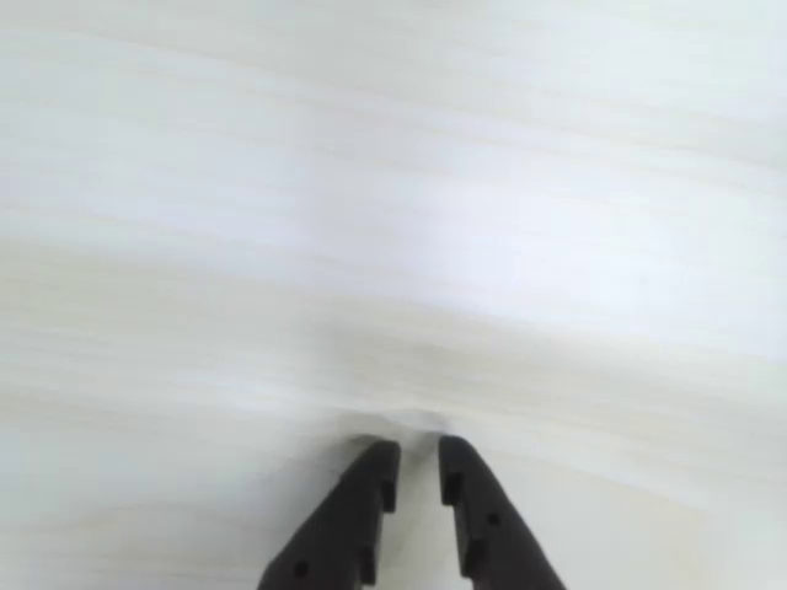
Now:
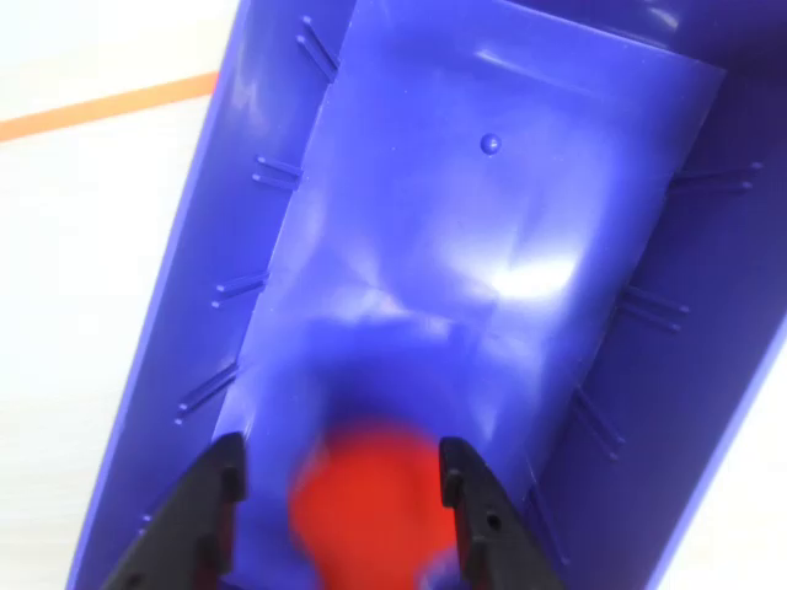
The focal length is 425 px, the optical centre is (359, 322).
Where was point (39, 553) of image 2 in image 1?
out of view
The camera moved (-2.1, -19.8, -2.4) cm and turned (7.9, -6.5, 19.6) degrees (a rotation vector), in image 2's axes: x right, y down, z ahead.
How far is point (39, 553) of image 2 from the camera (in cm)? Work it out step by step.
Match in image 1: out of view, so can't triangulate
Estimated depth ~ 17.1 cm
